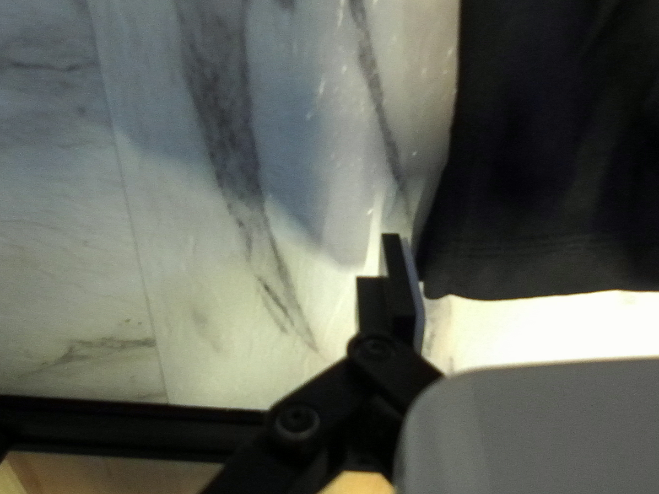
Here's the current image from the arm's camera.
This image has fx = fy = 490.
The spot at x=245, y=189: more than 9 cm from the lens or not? yep
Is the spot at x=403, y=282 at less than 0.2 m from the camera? yep
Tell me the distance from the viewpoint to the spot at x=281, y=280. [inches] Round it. 7 in
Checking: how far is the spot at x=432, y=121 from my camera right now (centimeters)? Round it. 13 cm
